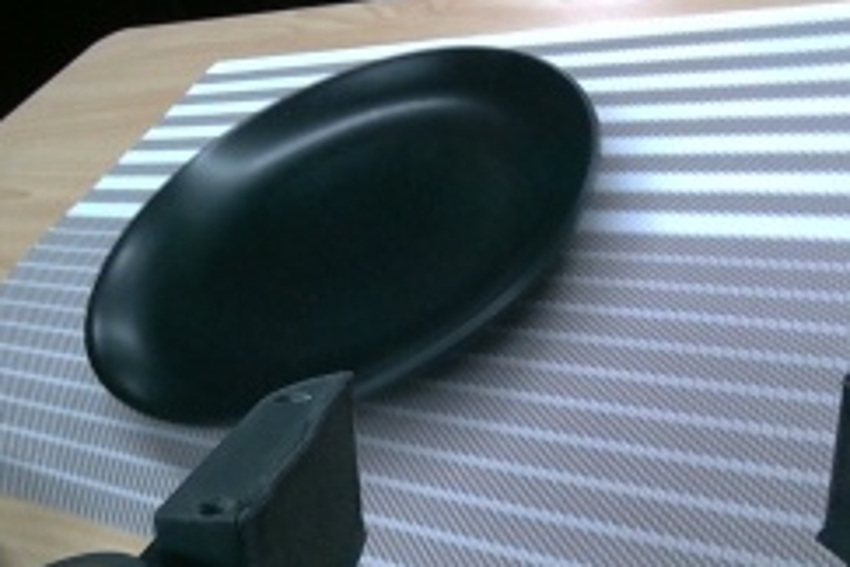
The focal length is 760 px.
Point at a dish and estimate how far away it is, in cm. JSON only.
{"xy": [362, 222], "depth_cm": 31.6}
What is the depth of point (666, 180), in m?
0.287
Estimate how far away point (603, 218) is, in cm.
28.4
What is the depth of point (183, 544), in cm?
6.7
